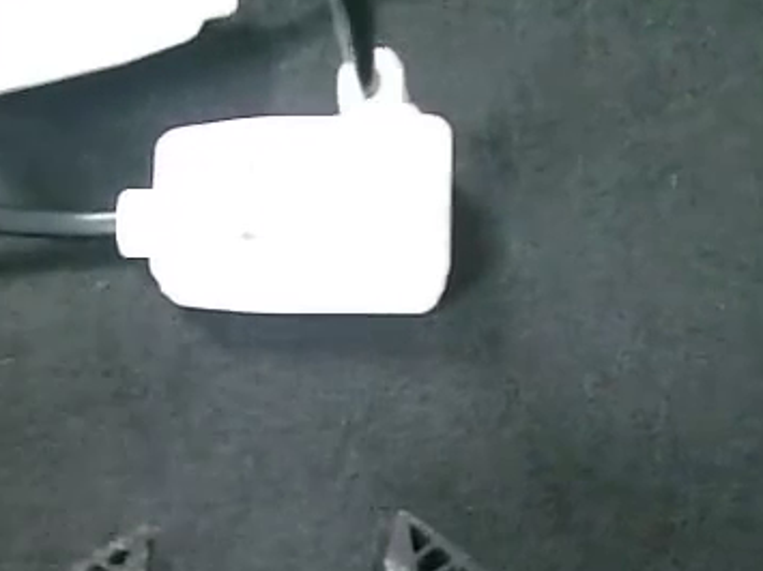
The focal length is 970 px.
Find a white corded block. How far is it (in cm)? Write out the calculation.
Pixel: (299, 215)
Edges: (153, 182), (452, 182)
Span in the image = 452 − 153 = 299 px
True span ≈ 4.9 cm
Depth = focal length × true span ÷ span in the image = 970 × 4.9 ÷ 299 = 15.9 cm
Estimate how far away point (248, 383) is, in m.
0.17
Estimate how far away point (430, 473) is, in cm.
16.9
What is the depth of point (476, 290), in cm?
17.1
